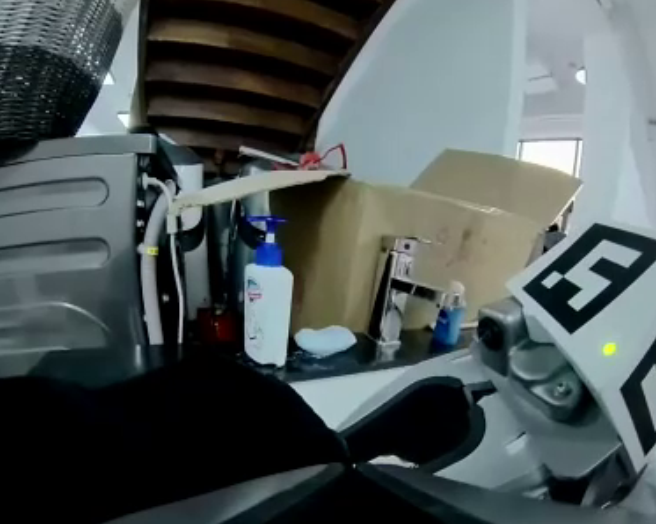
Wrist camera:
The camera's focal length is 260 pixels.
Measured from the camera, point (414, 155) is 1284 mm away.
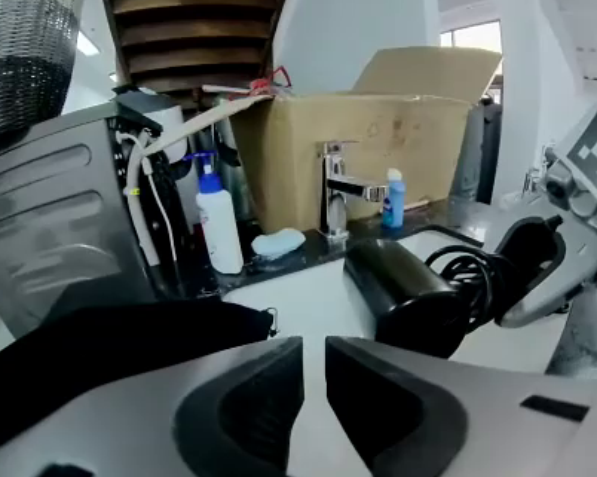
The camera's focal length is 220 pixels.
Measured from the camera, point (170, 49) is 1376 mm away.
